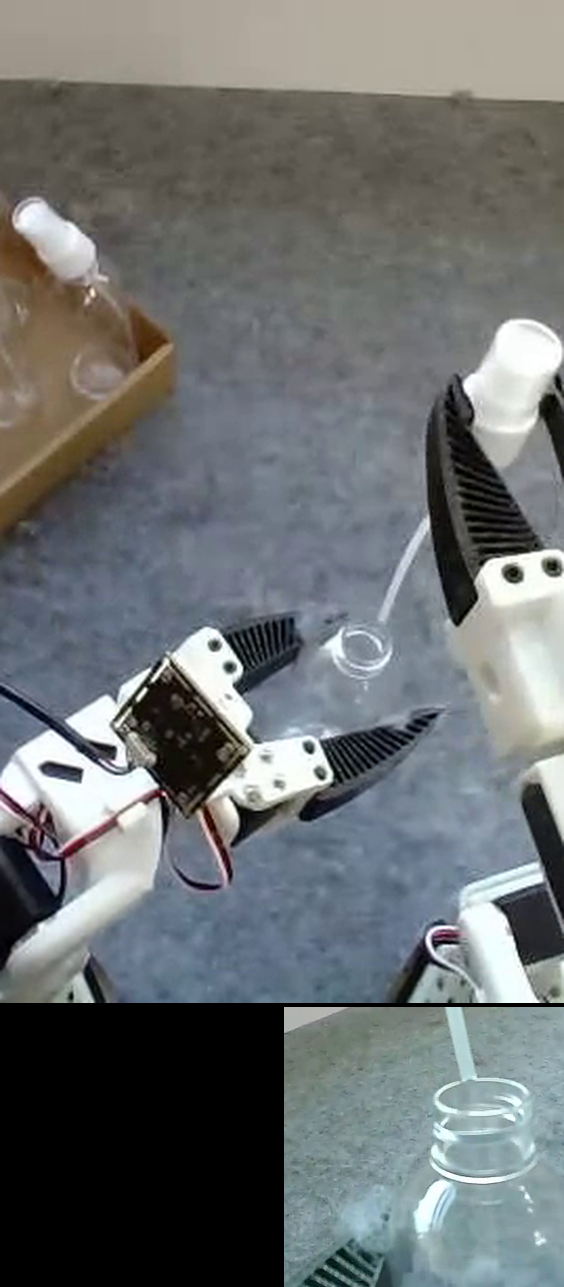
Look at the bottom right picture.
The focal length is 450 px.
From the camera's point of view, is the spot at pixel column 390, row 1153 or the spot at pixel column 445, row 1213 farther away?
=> My answer is the spot at pixel column 390, row 1153.
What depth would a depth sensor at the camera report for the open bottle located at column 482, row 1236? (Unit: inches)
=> Estimated at 4.1 in.
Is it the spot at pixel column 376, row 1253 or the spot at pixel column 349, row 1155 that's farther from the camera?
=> I think the spot at pixel column 349, row 1155.
